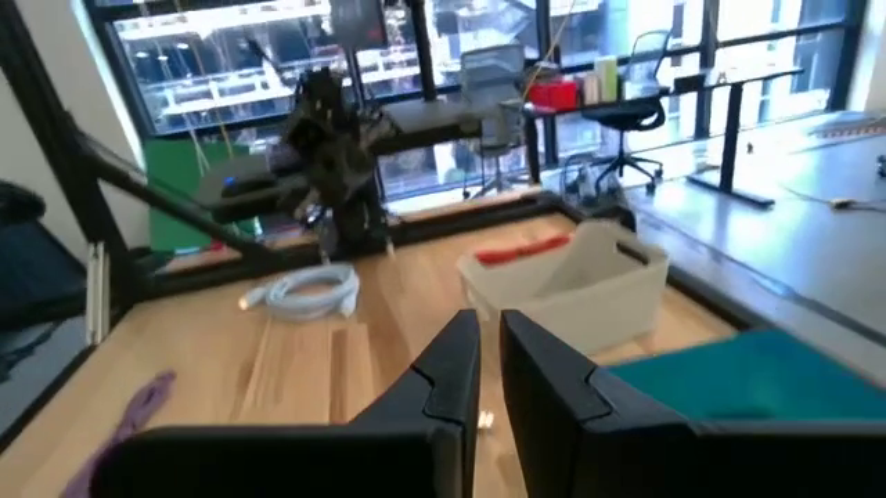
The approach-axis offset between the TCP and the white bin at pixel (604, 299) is 0.269 m.
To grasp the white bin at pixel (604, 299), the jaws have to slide right.
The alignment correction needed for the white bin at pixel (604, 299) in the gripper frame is 0.128 m to the right and 0.129 m down.
